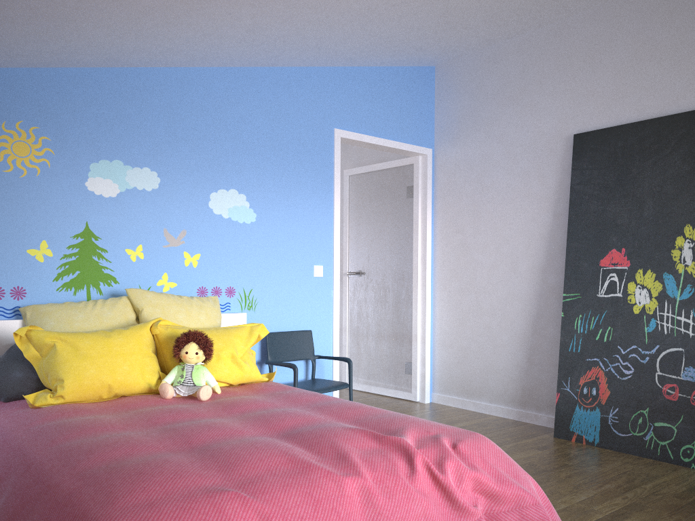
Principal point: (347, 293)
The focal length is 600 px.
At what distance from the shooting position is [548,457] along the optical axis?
3483 mm

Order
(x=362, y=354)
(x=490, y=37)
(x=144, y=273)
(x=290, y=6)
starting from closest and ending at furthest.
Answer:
(x=290, y=6) < (x=144, y=273) < (x=490, y=37) < (x=362, y=354)

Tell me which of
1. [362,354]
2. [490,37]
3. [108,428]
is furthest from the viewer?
[362,354]

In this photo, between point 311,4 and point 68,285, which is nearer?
point 311,4

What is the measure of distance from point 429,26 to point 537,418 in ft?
9.00

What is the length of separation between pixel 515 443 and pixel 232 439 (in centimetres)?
230

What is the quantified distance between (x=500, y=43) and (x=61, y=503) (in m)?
4.26

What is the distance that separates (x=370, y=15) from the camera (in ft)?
10.7

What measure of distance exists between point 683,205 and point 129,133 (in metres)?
3.20

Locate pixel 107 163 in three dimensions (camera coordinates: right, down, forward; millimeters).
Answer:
(-1344, -727, 3366)

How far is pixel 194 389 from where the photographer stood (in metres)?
2.80

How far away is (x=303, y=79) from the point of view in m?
4.20

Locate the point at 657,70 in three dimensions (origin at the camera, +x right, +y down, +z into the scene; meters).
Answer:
(1.88, -1.35, 3.64)

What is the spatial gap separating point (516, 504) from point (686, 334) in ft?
6.35

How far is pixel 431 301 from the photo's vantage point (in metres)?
5.06

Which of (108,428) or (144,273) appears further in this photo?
(144,273)

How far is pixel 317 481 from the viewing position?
177 centimetres

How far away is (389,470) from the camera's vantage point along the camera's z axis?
6.28 feet

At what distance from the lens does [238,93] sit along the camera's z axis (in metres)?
3.88

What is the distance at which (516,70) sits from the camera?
4416 mm

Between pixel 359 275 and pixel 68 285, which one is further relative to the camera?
pixel 359 275

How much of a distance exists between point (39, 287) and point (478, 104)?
11.1ft

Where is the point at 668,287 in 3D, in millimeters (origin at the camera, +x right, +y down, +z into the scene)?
(1857, -32, 3473)
